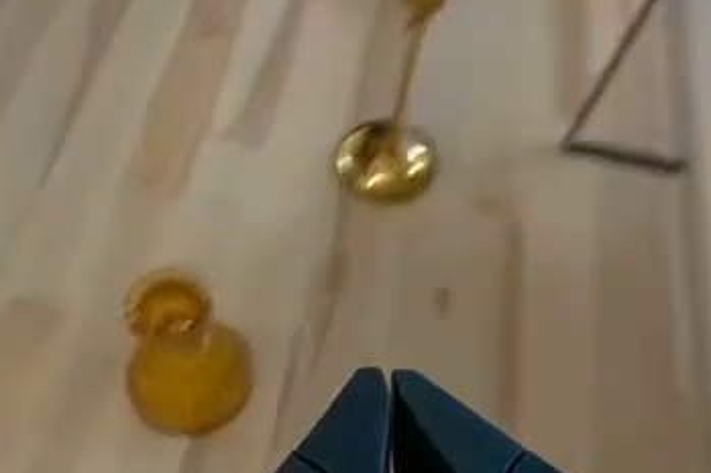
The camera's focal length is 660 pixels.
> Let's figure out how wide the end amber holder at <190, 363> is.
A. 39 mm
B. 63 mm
B.
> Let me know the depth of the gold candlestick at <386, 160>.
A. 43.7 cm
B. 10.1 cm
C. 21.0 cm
A.
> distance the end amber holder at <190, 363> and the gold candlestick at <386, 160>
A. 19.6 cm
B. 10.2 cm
A.
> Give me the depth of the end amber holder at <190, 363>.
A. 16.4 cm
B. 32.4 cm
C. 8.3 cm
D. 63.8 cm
B.
